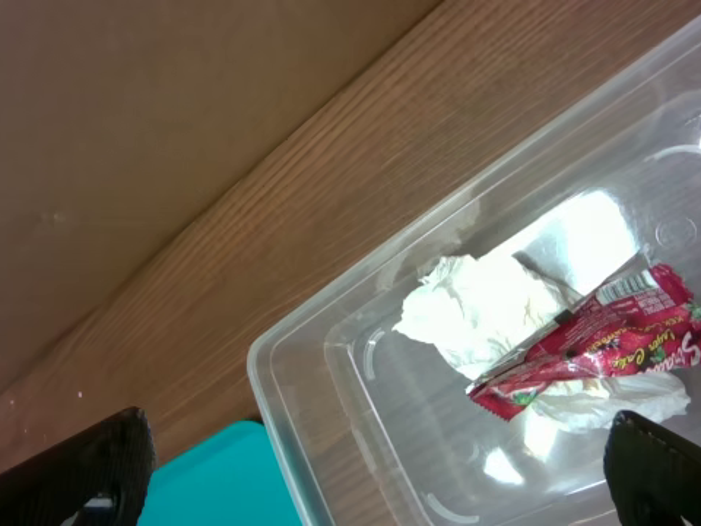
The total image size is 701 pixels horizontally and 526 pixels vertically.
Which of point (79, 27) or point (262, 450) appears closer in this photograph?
point (79, 27)

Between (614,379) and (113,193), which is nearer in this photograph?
(614,379)

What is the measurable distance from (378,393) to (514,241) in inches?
6.09

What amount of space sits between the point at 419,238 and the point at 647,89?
0.440 feet

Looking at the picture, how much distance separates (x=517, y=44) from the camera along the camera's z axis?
13.01 inches

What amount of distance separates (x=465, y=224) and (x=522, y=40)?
153mm

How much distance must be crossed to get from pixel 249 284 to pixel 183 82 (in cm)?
18.8

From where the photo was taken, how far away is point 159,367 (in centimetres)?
51.4

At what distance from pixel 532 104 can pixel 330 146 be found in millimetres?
170

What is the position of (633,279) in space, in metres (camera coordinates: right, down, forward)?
(0.162, 0.010, 0.261)

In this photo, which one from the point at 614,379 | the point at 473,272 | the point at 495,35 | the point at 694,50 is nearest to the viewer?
the point at 694,50

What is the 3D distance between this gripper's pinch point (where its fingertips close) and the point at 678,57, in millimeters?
212

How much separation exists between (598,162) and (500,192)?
0.080m

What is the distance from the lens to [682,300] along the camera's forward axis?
0.244 metres

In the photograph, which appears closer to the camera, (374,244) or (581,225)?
(581,225)

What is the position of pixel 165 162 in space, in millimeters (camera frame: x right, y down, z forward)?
(-153, -83, 402)

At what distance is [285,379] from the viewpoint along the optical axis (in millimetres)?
326

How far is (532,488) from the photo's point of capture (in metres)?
0.305

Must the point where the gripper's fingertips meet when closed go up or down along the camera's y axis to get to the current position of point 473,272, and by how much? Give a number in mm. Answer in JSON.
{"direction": "up", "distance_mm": 28}

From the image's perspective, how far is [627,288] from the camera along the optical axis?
0.258 metres

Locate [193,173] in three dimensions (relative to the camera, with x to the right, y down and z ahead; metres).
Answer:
(-0.139, -0.080, 0.429)

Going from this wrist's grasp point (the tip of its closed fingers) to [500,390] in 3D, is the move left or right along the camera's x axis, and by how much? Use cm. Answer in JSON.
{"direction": "right", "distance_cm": 7.5}

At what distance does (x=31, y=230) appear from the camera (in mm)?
411

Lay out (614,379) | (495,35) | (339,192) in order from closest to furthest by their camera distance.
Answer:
(614,379) → (495,35) → (339,192)

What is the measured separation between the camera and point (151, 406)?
20.33 inches

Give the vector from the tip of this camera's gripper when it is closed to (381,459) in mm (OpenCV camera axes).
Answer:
(19, 116, 266)

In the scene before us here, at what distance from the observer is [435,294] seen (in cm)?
31.1
